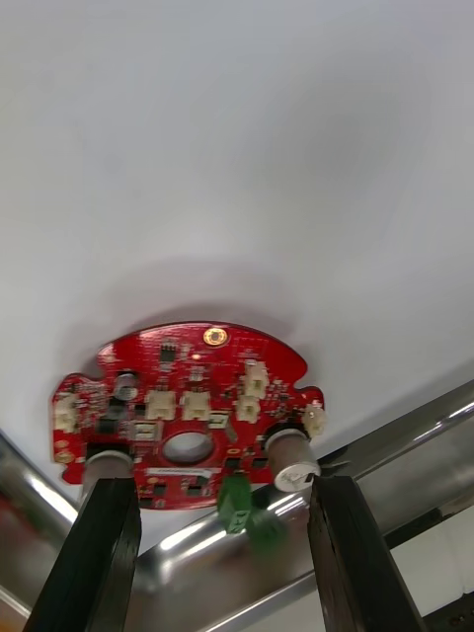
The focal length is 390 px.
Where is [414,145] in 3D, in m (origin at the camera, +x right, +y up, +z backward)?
(0.059, 0.051, -0.121)

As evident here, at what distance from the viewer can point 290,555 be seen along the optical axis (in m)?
0.146

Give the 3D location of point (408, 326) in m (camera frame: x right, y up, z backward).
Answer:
(0.068, -0.007, -0.145)

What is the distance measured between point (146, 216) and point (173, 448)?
0.267 feet

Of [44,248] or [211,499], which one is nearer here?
[44,248]

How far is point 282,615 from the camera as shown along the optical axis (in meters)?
0.195

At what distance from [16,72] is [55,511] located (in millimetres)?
142

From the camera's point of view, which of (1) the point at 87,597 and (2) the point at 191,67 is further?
(2) the point at 191,67

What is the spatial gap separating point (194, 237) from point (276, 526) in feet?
0.390

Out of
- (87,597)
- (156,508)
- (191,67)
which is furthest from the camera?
(156,508)

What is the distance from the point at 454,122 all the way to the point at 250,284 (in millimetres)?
82

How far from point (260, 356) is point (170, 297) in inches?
1.33

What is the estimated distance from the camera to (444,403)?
0.523 feet

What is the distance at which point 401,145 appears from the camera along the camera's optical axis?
0.395ft

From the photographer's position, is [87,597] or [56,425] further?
[56,425]

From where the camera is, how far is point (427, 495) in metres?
0.142

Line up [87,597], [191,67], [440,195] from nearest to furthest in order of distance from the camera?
[87,597] → [191,67] → [440,195]

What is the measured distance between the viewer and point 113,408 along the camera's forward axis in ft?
0.399

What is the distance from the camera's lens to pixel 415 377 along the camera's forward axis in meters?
0.155

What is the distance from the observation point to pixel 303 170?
117 mm

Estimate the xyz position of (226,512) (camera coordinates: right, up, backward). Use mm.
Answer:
(0, -77, -145)

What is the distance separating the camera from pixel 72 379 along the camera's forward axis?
0.115 m

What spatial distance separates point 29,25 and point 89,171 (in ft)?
0.115
